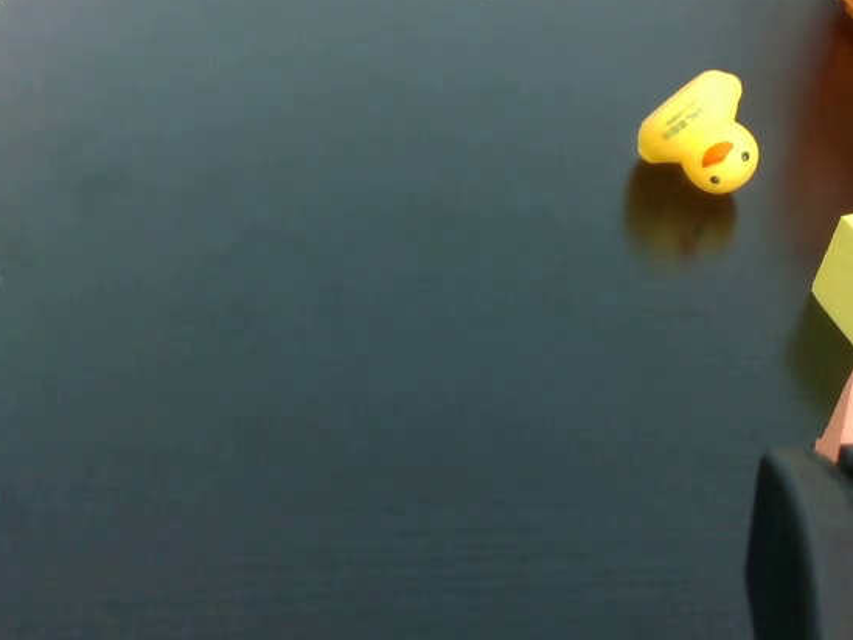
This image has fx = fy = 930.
depth to the duck	37.8 cm
gripper opening for the duck	4.4 cm
